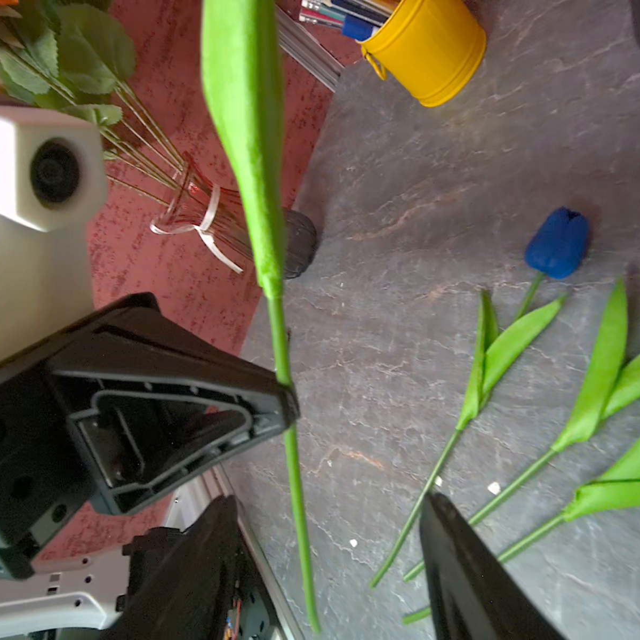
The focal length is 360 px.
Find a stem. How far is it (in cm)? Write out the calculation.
Location: (399, 543)
Endpoints: (373, 588), (462, 424)
Apparent span = √((462 − 373)² + (588 − 424)²) = 187 px
Actual span ≈ 16.2 cm
Depth = focal length × actual span / apparent span = 360 × 16.2 / 187 = 31.2 cm
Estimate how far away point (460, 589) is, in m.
0.070
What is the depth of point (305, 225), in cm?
56.4
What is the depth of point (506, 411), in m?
0.276
